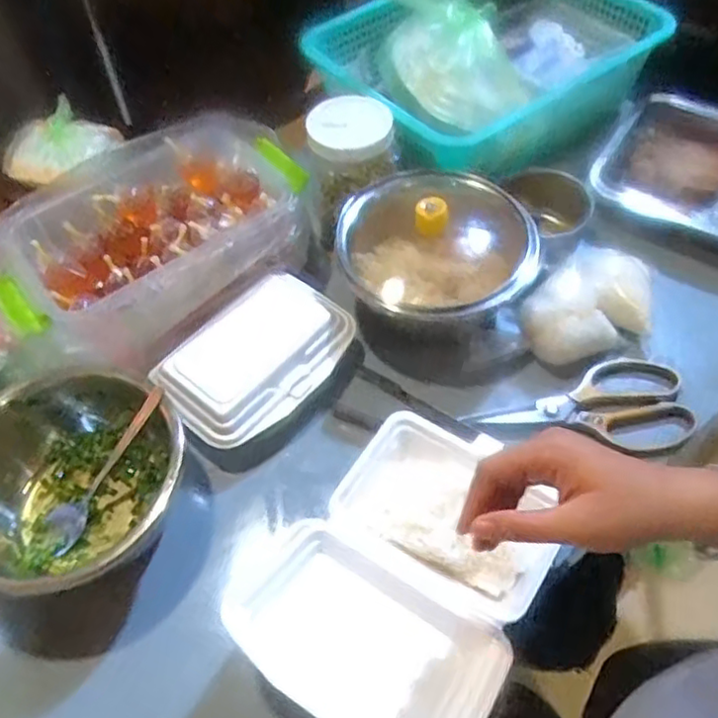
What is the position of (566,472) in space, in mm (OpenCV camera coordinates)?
(122, 66, 389)

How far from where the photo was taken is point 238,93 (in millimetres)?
1696

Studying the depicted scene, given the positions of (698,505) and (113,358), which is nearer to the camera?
(698,505)

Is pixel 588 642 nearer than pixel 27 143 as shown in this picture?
Yes

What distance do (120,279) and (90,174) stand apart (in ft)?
0.44

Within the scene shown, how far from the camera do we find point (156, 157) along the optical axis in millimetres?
711

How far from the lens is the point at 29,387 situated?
1.895ft

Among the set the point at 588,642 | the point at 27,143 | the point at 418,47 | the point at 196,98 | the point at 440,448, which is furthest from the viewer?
the point at 196,98

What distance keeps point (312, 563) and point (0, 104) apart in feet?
5.16

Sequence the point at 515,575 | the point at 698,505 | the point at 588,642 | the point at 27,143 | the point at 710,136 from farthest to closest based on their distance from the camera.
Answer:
the point at 27,143 → the point at 588,642 → the point at 710,136 → the point at 515,575 → the point at 698,505

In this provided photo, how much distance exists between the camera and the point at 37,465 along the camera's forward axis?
1.842 ft

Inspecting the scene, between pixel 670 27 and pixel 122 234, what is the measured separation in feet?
2.14

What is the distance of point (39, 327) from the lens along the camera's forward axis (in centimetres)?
58.8

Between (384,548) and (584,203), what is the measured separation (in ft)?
1.61

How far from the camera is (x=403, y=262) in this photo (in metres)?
0.68

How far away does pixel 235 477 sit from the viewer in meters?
0.61

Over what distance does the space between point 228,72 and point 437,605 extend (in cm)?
162.8

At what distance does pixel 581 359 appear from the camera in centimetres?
65.0

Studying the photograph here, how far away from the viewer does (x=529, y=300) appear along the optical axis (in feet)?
2.12

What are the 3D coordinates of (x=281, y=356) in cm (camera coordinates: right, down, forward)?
(-7.2, -0.2, 61.3)

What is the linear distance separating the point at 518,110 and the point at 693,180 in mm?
232

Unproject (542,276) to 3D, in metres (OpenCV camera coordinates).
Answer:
(0.191, -0.086, 0.690)

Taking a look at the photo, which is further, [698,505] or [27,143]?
[27,143]
